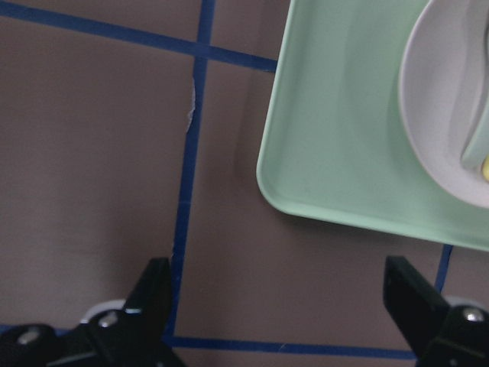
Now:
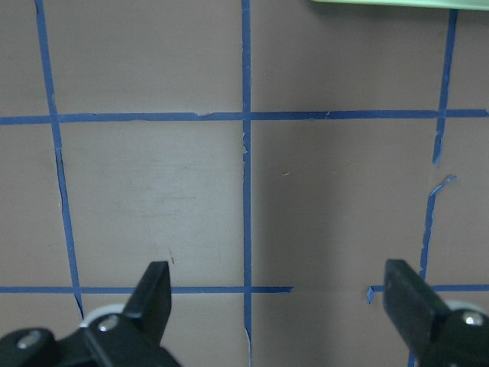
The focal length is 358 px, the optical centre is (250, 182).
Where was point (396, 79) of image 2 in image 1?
[372, 314]
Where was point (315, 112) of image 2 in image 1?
[262, 348]
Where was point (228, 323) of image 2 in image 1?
out of view
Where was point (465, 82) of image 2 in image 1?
hidden
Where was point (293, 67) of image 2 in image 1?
[239, 286]
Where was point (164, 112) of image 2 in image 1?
hidden
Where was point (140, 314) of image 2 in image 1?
on the gripper
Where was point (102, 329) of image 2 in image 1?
on the gripper
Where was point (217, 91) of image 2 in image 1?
hidden
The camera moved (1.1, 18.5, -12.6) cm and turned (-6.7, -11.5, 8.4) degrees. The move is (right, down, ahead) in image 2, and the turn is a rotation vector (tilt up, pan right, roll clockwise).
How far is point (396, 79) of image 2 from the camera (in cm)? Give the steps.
Same point in image 1: (372, 314)
Lens distortion: small
Without the rotation = (372, 314) rotated by (6.7, 11.5, -8.4) degrees = (470, 253)
Disparity in y = 253 - 79 = 174 px
Pixels from centre = 253 - 182 = 71 px
Depth = (focal length * move down - pixels from centre * move ahead) / disparity = (358 * 18.5 - 71 * (-12.6)) / 174 = (6623 - (-894.6)) / 174 = 7517.6 / 174 = 43.2 cm
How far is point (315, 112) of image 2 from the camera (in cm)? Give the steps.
Same point in image 1: (262, 348)
Lens distortion: small
Without the rotation = (262, 348) rotated by (6.7, 11.5, -8.4) degrees = (354, 295)
Disparity in y = 295 - 112 = 183 px
Pixels from centre = 295 - 182 = 113 px
Depth = (focal length * move down - pixels from centre * move ahead) / disparity = (358 * 18.5 - 113 * (-12.6)) / 183 = (6623 - (-1423.8)) / 183 = 8046.8 / 183 = 44.0 cm
